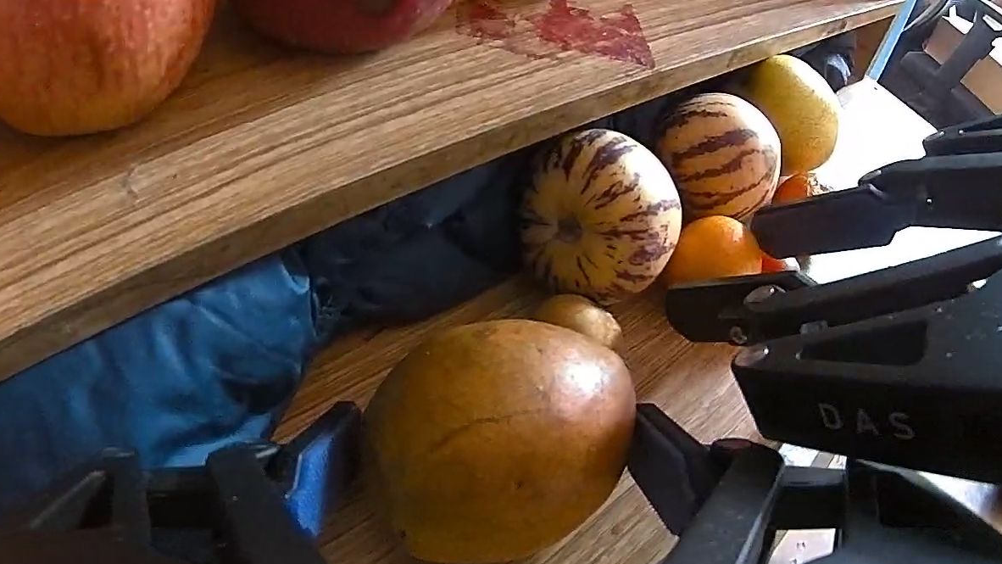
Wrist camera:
> A speaker who always confuses left and right asks for 'the right one' of the brownish-orange fruit located at column 498, row 434 and the yellow round fruit located at column 785, row 86 in this picture. Which do they actually want, the brownish-orange fruit located at column 498, row 434 or the yellow round fruit located at column 785, row 86?
the brownish-orange fruit
> If the camera were centred on the brownish-orange fruit located at column 498, row 434 and should pan to centre the yellow round fruit located at column 785, row 86, which pan direction would be an error, right or left?
left
> Treating the picture as a map oriented with north at the top, which is further south: the yellow round fruit located at column 785, row 86 or the brownish-orange fruit located at column 498, row 434?
the brownish-orange fruit
